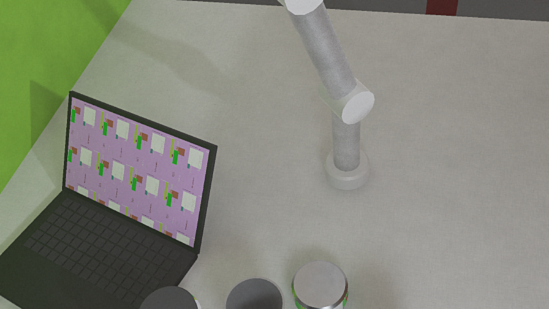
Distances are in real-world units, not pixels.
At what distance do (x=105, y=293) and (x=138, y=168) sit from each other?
20.8cm

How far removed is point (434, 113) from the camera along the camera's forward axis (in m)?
1.084

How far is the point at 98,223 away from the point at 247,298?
32.8 cm

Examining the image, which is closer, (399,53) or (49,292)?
(49,292)

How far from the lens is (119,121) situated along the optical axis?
94.1 cm

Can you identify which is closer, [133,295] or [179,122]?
[133,295]

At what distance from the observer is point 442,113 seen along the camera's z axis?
3.553ft

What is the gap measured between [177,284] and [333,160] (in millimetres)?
336

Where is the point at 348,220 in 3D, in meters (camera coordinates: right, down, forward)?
(0.125, 0.111, 0.948)

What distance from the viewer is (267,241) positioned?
0.938 metres

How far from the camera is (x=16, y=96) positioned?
42.62 inches

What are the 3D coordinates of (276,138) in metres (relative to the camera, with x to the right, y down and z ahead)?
(0.003, -0.031, 1.087)

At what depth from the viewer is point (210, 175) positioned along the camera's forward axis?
876 millimetres

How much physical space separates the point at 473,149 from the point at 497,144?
0.046 metres

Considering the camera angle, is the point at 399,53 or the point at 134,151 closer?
the point at 134,151

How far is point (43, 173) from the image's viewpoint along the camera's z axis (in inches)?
43.05

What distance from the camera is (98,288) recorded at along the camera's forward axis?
90.1 cm
